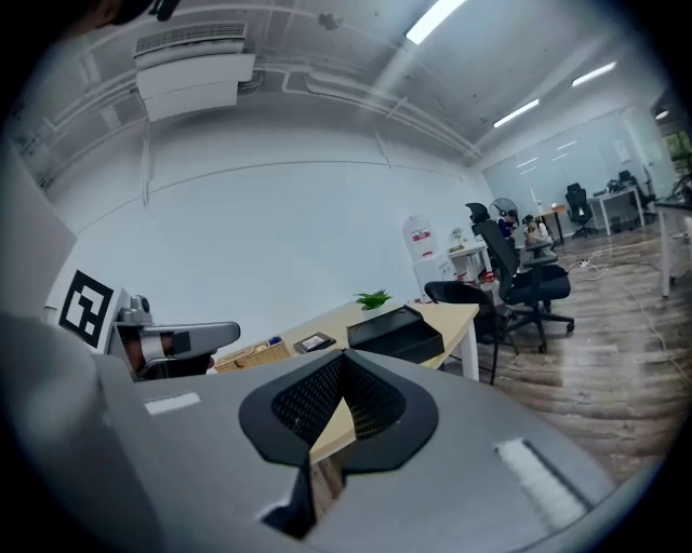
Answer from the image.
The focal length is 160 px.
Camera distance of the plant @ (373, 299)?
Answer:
646 mm
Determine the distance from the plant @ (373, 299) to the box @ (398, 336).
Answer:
206 mm
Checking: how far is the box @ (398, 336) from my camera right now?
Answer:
465 mm
